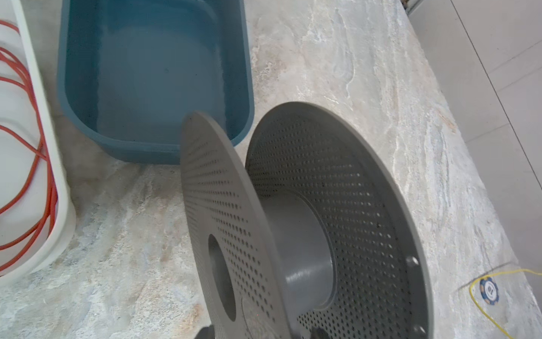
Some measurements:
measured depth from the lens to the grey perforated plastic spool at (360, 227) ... 12.6 cm.
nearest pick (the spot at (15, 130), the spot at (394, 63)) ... The spot at (15, 130).
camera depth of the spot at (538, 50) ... 46.2 cm.
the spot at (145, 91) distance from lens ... 28.8 cm.
